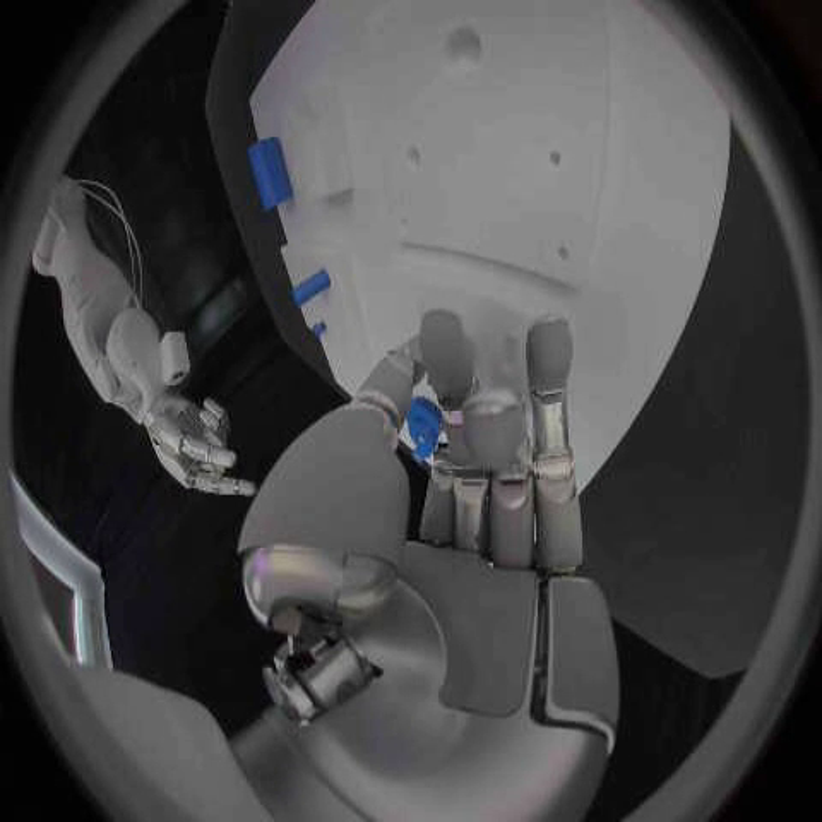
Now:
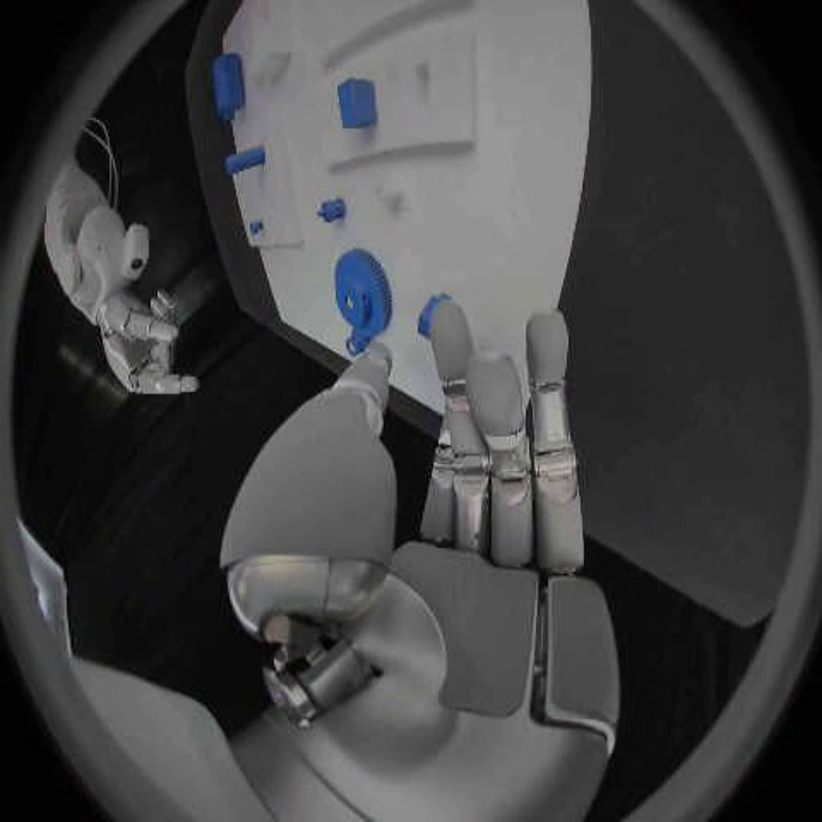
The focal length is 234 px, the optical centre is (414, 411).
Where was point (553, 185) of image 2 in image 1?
[598, 454]
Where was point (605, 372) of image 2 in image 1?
[608, 539]
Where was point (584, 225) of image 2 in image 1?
[613, 473]
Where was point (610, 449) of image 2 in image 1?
[607, 572]
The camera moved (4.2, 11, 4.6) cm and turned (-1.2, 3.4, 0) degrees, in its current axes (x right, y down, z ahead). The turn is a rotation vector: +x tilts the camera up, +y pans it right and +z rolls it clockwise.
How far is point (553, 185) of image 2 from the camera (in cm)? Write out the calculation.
Match in image 1: (598, 454)
Lens distortion: too large to triangulate
Depth by eye ≈ 8.3 cm
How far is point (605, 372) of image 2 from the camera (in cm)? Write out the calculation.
Match in image 1: (608, 539)
Lens distortion: too large to triangulate
Depth by eye ≈ 12.2 cm
